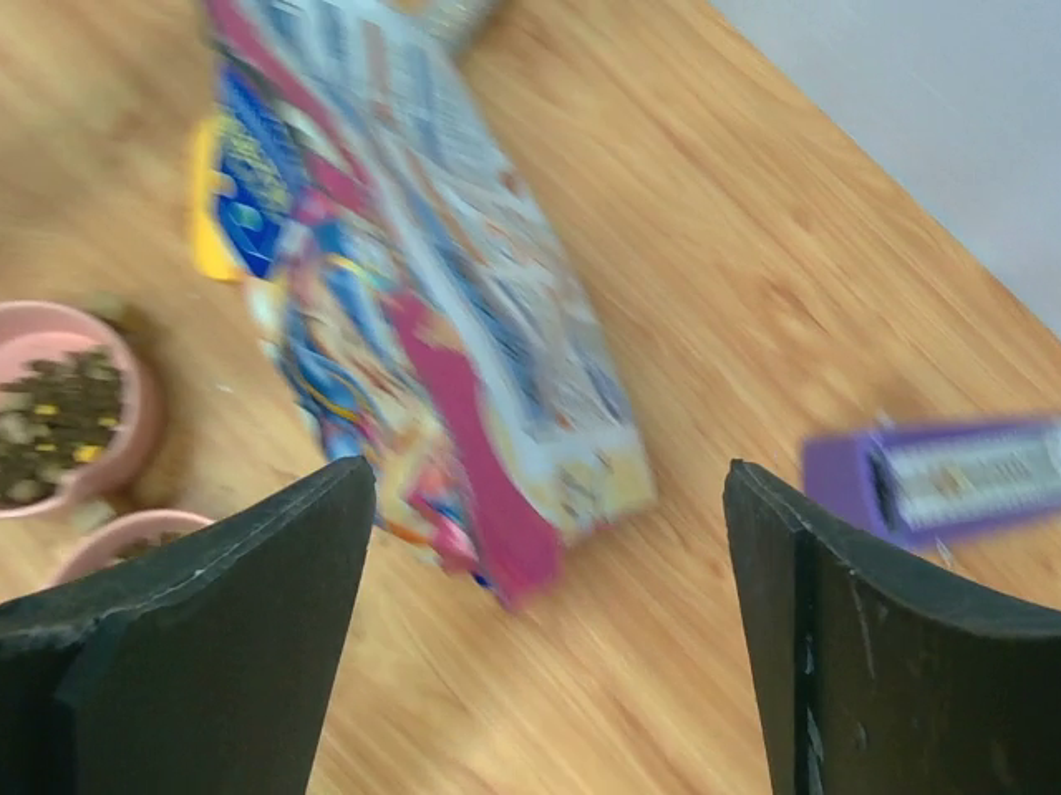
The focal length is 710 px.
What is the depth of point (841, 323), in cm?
54.6
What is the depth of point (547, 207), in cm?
53.5
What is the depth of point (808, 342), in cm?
53.9
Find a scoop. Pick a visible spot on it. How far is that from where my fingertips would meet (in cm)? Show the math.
Where the fingertips would meet: at (542, 479), depth: about 14.9 cm
Scoop: at (14, 332), depth: about 42.9 cm
Ahead = object depth - fingertip depth = 42.9 - 14.9 = 28.0 cm
Right of the fingertips: about -33.4 cm
Down from the fingertips: about -5.5 cm
Straight-line distance = sqrt(ahead^2 + right^2 + down^2) = sqrt(28.0^2 + (-33.4)^2 + (-5.5)^2) = 43.9 cm
